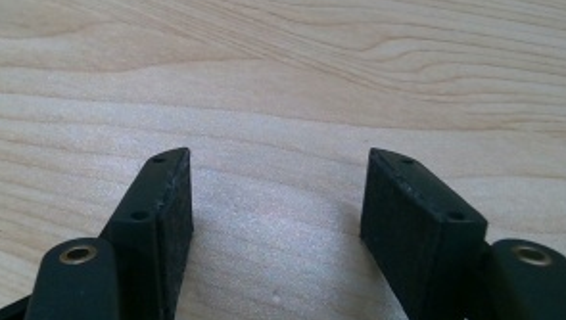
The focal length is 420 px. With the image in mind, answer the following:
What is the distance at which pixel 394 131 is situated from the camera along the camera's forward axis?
0.134 meters

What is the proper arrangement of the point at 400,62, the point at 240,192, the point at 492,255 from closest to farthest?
the point at 492,255 < the point at 240,192 < the point at 400,62

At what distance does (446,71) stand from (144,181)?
0.366ft

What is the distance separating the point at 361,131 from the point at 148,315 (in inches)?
3.37

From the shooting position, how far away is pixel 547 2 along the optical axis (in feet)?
0.553

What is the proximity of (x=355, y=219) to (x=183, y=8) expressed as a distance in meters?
0.099

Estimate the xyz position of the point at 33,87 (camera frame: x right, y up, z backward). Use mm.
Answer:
(-81, 24, -129)

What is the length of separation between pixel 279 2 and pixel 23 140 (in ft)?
0.330

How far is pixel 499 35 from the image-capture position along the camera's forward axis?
15.8cm

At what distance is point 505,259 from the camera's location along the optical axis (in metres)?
0.068

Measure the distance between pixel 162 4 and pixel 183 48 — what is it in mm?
24

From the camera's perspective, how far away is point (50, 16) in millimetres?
145

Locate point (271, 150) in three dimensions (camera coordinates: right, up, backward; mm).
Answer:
(-4, 3, -126)

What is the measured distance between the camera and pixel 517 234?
0.120 meters

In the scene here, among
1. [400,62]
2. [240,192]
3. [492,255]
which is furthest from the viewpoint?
[400,62]

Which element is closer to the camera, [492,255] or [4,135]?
[492,255]

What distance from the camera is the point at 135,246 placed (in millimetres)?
67

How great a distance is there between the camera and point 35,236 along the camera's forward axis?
10.5 centimetres

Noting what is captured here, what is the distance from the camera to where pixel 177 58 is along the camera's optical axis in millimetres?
140

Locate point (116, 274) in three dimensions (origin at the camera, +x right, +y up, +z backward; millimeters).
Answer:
(-25, -17, -59)

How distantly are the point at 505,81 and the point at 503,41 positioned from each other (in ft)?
0.062

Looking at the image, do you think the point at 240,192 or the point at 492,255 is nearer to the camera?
the point at 492,255

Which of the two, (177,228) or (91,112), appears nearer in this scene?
(177,228)
